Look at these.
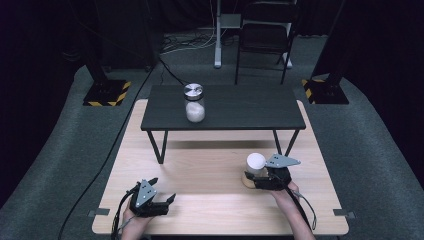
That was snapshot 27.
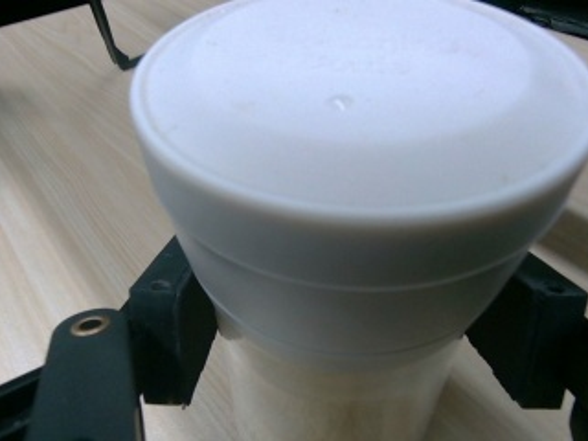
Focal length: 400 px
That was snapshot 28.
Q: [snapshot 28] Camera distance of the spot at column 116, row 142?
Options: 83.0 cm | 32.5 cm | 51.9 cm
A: 32.5 cm
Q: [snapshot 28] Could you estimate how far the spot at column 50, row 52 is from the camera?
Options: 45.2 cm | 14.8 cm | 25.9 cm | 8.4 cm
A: 45.2 cm
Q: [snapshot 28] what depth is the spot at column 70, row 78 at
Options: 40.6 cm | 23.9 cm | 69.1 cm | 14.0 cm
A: 40.6 cm
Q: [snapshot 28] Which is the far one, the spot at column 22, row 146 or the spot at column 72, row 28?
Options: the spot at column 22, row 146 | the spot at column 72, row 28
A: the spot at column 72, row 28
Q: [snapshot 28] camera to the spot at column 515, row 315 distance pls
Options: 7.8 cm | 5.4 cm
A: 7.8 cm
